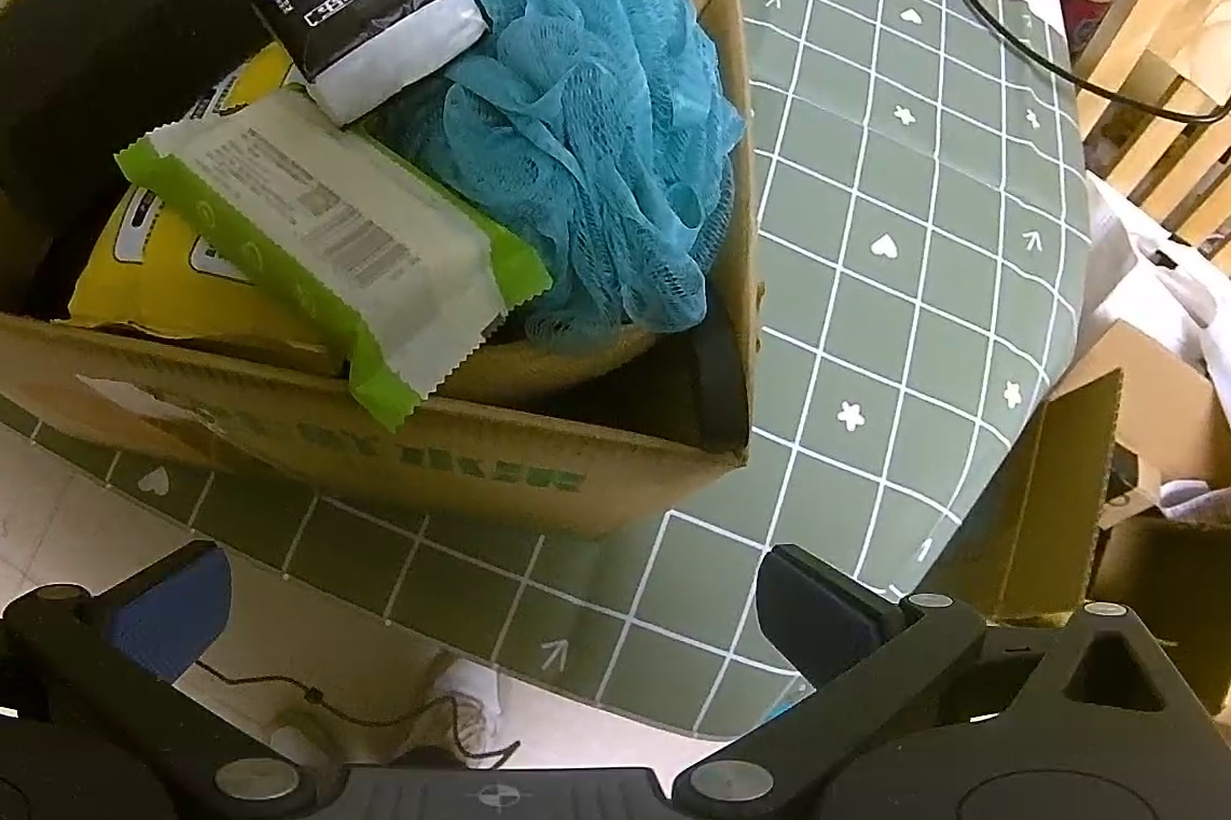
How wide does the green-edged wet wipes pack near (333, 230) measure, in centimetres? ~4.7 centimeters
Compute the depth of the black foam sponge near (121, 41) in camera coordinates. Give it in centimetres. ~19.6 centimeters
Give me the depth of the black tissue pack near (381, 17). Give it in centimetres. ~18.7 centimeters
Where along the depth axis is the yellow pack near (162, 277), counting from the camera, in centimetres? ~20.1 centimeters
